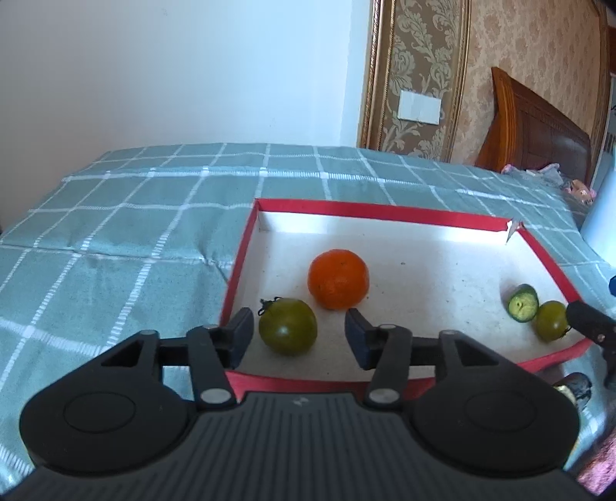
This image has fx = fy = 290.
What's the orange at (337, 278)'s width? Best guess: 0.044 metres.
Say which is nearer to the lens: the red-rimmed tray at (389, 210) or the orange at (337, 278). It looks like the orange is nearer.
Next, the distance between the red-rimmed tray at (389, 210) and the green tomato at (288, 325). Roughly 0.180 metres in a straight line.
